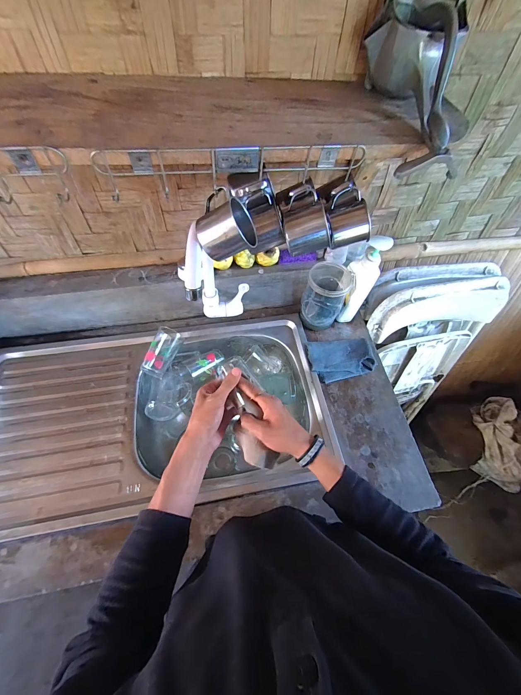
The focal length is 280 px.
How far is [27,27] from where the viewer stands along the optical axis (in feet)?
1.244

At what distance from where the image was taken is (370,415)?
620mm

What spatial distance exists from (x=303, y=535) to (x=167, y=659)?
176mm

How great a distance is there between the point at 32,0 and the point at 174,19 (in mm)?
178

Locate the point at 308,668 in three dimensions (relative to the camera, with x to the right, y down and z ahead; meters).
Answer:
(0.027, 0.179, 0.156)

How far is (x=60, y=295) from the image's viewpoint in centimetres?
61.8

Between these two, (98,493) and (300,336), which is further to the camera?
(300,336)

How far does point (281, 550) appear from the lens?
0.292 m

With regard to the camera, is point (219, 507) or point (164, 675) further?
point (219, 507)

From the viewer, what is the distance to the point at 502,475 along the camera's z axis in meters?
1.249

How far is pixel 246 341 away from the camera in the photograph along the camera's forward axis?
0.724 m

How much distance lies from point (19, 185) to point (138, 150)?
1.129ft

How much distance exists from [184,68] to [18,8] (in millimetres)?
211

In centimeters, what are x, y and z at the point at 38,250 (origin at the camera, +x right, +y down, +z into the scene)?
(-48.9, -21.4, 61.7)

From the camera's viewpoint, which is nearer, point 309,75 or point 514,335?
point 309,75

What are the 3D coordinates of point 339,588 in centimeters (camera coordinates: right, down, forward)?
(6.4, 19.5, 22.7)

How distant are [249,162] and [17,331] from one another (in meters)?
0.677

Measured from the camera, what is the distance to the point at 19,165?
33.7 centimetres

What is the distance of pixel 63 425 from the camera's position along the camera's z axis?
1.924 feet

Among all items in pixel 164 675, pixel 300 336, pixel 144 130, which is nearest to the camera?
pixel 164 675

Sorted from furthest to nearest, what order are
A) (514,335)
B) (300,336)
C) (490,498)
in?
1. (490,498)
2. (514,335)
3. (300,336)

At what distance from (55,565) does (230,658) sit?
1.526 ft

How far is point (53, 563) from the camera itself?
1.535 feet
